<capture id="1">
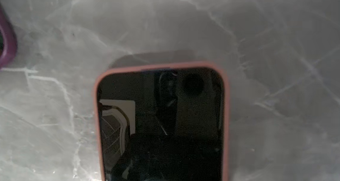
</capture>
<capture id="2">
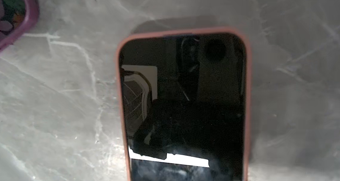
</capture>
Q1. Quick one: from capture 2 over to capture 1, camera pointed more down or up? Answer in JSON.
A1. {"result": "up"}

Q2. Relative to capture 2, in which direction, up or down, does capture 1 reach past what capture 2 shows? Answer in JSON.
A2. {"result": "up"}

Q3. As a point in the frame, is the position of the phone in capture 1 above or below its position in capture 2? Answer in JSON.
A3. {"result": "below"}

